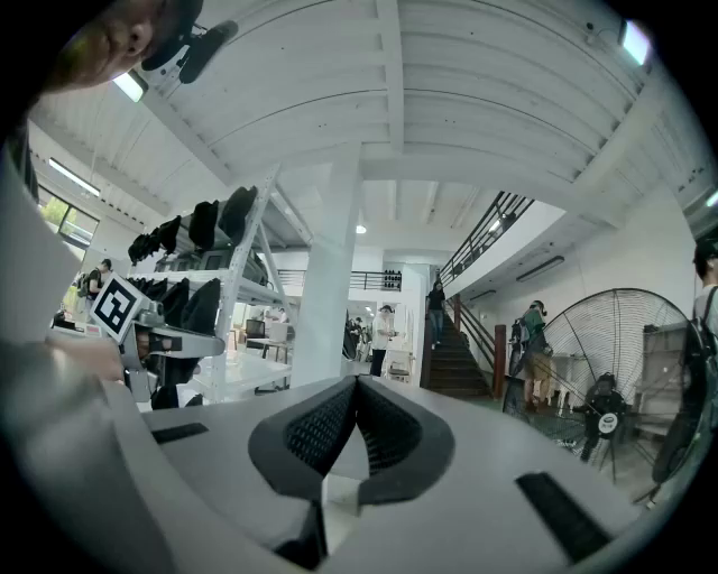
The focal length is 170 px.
Prompt: What's the distance from my viewpoint to the white pillar at (x=327, y=290)?
1) 93.1 cm 2) 54.1 cm
Response: 1)

Prompt: Give me the difference in range between the staircase at (x=456, y=358) and the point at (x=426, y=166), the first being farther.
1) 104.2 cm 2) 208.2 cm
Response: 2)

Prompt: camera to the rack at (x=233, y=281) distance pls
1) 20.3 cm 2) 51.0 cm 3) 12.8 cm 4) 32.2 cm
Response: 2)

Prompt: Distance of the white pillar at (x=327, y=290) relative to the point at (x=279, y=243)?
1) 59.6 cm 2) 29.1 cm 3) 14.2 cm 4) 6.9 cm
Response: 1)

Prompt: Estimate depth: the point at (x=471, y=373).
1) 505.3 cm 2) 155.9 cm 3) 280.7 cm
Response: 3)

Prompt: distance camera the point at (x=392, y=195)
1) 582.8 cm 2) 871.1 cm
Response: 1)

